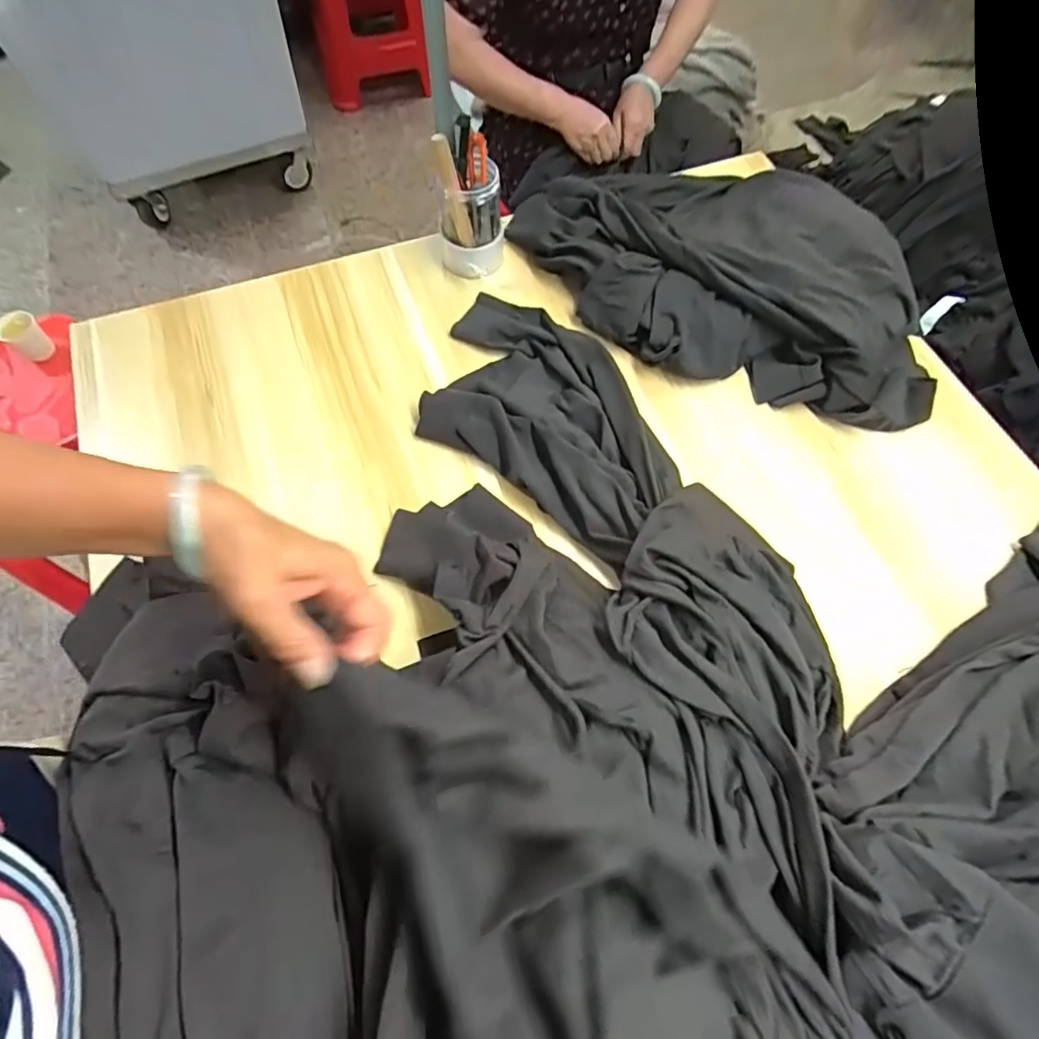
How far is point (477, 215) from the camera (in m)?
0.670
